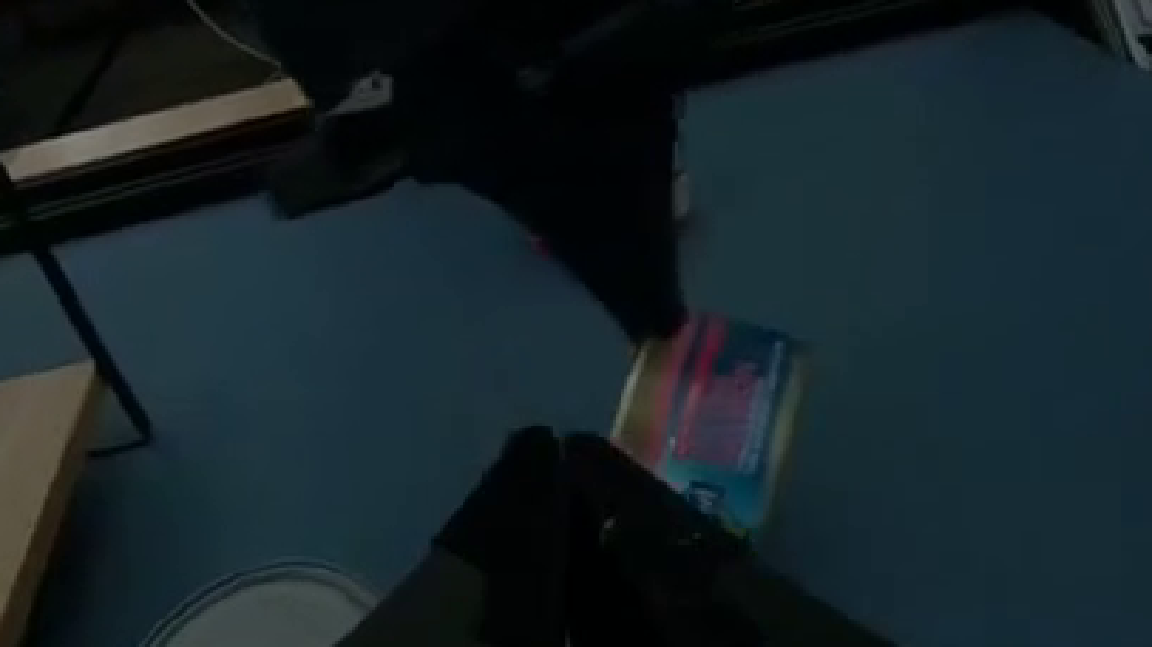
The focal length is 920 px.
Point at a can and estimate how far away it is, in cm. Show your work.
Location: (716, 384)
Edges: (626, 392), (788, 442)
Apparent span = √((788 − 626)² + (442 − 392)²) = 170 px
True span ≈ 4.5 cm
Distance = focal length × true span / apparent span = 920 × 4.5 / 170 = 24.4 cm
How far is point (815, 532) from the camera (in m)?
0.297
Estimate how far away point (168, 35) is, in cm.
357.7
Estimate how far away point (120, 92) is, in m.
3.209
